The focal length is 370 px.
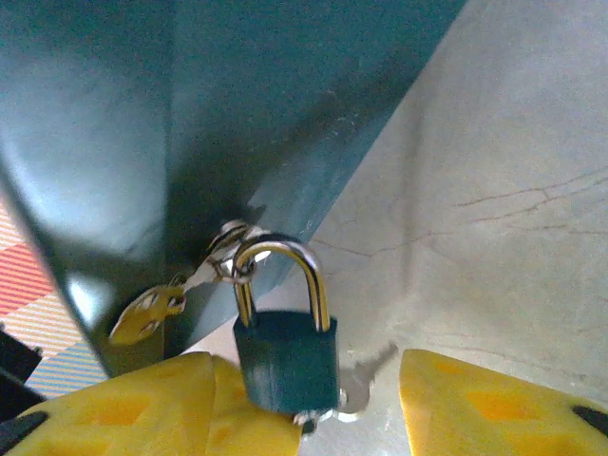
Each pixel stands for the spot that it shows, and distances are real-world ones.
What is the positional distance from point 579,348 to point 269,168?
0.250ft

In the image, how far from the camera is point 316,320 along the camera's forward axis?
0.09 meters

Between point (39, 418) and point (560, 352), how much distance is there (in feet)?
0.34

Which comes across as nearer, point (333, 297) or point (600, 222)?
point (600, 222)

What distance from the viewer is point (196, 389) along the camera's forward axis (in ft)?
0.26

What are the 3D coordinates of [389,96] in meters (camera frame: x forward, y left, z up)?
(0.080, -0.019, 0.028)

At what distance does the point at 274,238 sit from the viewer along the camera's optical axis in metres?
0.07

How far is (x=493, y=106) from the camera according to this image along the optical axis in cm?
7.1

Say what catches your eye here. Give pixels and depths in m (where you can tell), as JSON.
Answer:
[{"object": "silvery shackle", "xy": [318, 279]}, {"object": "padlock", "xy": [286, 363], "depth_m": 0.086}, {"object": "silvery key", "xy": [354, 400], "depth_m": 0.166}, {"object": "brassy key", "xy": [143, 316], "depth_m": 0.075}]

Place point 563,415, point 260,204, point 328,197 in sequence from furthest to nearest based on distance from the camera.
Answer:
1. point 328,197
2. point 260,204
3. point 563,415

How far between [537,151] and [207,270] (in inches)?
2.69

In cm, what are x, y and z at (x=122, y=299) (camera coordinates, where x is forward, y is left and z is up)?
(6.9, 3.3, -1.3)

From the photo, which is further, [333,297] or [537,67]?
[333,297]

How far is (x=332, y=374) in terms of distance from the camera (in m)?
0.09

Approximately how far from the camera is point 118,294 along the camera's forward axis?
0.07m

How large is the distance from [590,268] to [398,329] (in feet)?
0.20

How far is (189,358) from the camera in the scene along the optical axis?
8.5cm

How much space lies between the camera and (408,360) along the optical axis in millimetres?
85
